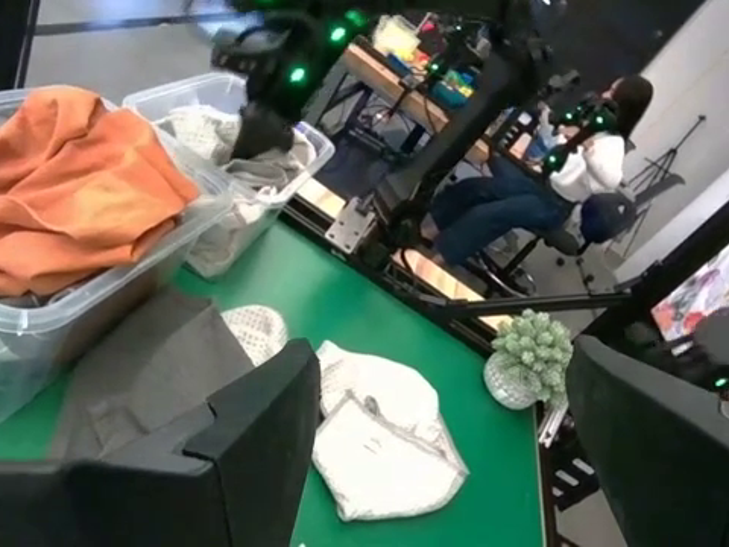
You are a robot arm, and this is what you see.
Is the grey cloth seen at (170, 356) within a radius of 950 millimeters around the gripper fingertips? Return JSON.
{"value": true}
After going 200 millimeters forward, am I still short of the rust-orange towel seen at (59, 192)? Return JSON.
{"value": true}
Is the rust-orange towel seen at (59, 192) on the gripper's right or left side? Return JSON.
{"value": "left"}
